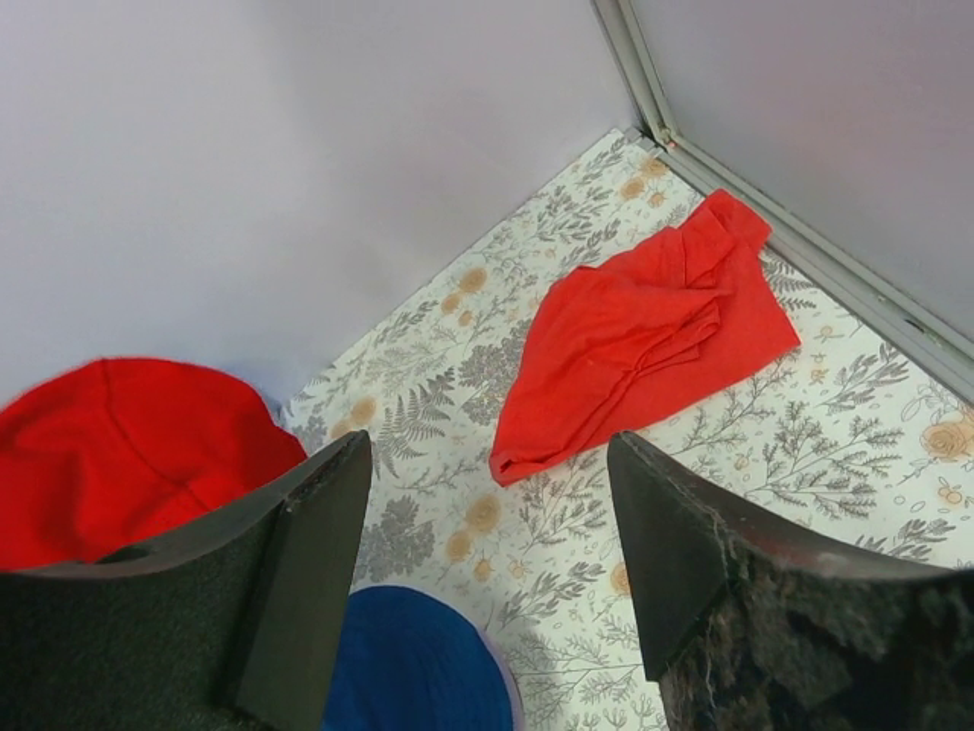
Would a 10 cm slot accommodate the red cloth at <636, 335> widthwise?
nope
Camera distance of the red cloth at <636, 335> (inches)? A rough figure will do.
Looks like 22 in.
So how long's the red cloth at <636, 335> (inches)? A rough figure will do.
Roughly 11 in at its longest.
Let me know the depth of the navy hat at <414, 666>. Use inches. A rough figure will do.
Depth: 16 in.
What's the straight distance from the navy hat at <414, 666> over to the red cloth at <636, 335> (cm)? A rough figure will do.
I get 34 cm.
